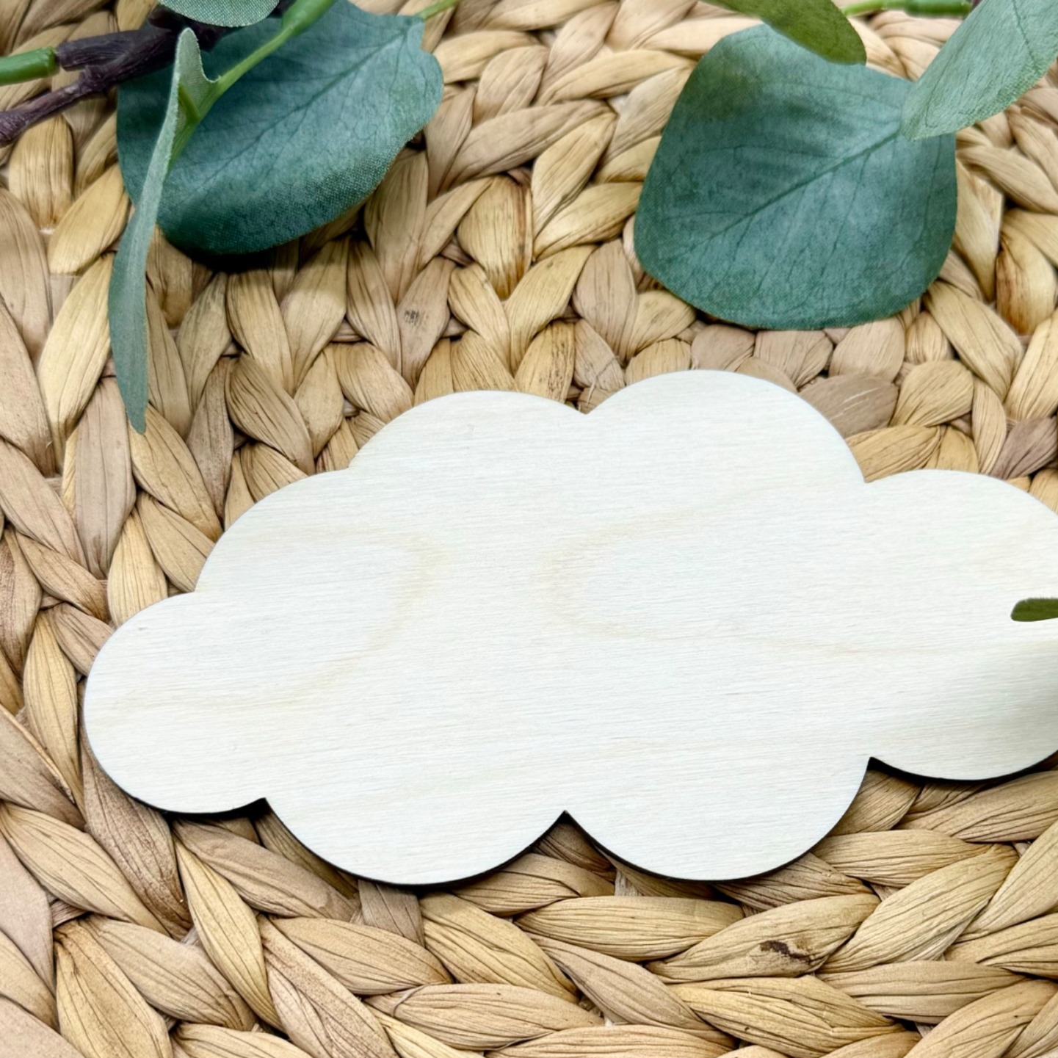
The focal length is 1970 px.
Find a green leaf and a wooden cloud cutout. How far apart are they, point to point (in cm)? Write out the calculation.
Green leaf: at (141, 233), depth ≈ 27.1 cm
Wooden cloud cutout: at (600, 639), depth ≈ 28.6 cm
Offset across the image ≈ 8.5 cm
Depth offset = 28.6 - 27.1 = 1.5 cm
Straight-line distance = sqrt(offset across the image^2 + depth offset^2) = sqrt(8.5^2 + 1.5^2) = 8.6 cm
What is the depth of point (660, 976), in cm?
27.9
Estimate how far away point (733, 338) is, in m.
0.312
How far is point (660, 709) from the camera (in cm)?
28.3
